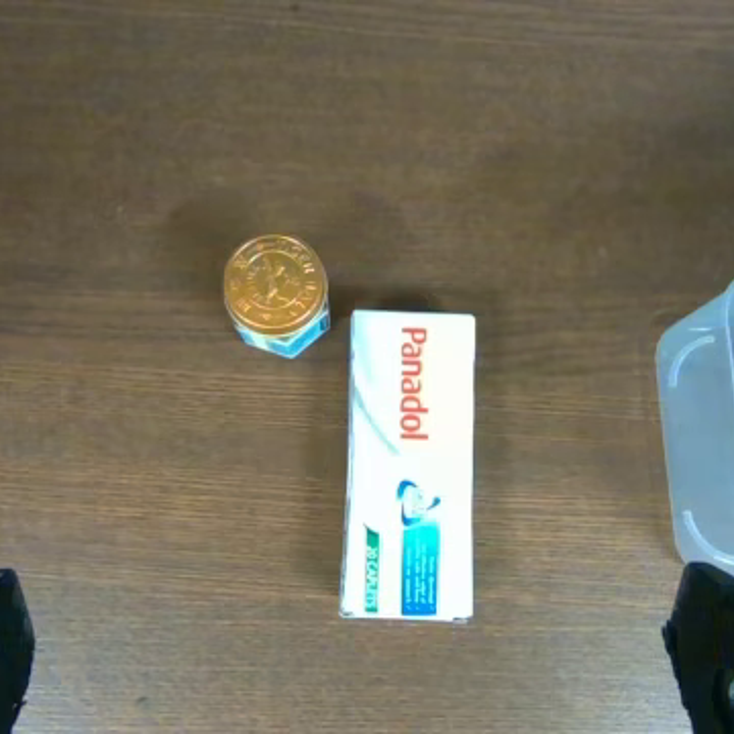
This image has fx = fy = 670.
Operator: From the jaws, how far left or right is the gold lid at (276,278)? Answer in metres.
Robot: 0.030 m to the left.
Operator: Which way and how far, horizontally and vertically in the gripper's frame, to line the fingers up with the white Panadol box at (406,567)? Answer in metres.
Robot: 0.019 m to the right, 0.106 m down.
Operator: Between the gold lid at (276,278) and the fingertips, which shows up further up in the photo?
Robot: The gold lid at (276,278).
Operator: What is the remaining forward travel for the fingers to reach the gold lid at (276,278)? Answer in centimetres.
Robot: 17.1 cm.
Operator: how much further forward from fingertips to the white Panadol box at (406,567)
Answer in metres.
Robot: 0.122 m.
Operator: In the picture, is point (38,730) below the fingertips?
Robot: Yes.
